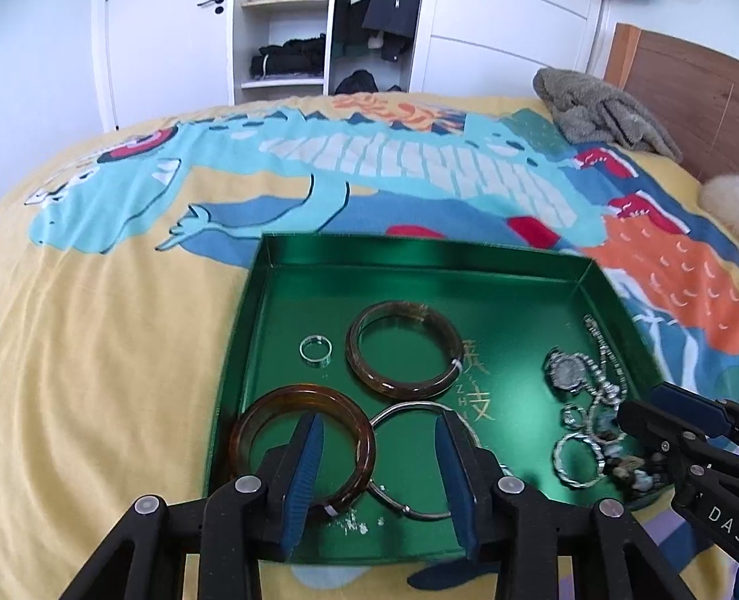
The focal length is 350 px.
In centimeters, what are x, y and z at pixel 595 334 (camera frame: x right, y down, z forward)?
(19.4, 2.6, 25.2)

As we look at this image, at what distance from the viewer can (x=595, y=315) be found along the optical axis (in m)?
0.27

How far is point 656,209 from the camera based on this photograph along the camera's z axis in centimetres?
38.2

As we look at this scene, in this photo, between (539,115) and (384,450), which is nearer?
(384,450)

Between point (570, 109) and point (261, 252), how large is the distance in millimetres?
696

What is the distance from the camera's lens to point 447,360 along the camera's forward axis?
8.79 inches

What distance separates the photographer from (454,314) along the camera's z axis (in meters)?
0.25

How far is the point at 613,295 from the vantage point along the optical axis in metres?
0.25

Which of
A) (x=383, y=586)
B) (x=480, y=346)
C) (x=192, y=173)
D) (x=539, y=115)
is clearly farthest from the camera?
(x=539, y=115)

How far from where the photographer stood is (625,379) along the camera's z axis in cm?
22.0

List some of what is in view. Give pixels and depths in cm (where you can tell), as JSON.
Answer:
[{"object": "green tray", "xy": [422, 252], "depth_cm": 27.5}, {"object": "watch", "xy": [565, 372], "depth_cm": 21.0}, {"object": "open wardrobe", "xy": [315, 19]}, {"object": "grey towel", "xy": [602, 109], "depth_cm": 51.5}, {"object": "wooden headboard", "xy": [720, 81]}, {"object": "small clear ring", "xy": [315, 350]}]

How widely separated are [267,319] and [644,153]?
760 mm

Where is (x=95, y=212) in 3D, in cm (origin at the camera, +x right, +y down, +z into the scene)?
(-36.1, -12.5, 34.2)

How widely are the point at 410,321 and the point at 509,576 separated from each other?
205 millimetres

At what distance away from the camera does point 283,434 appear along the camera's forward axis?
0.584 ft

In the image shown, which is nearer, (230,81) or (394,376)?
(394,376)

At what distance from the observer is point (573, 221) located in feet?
1.25

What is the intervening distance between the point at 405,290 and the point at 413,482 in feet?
0.48
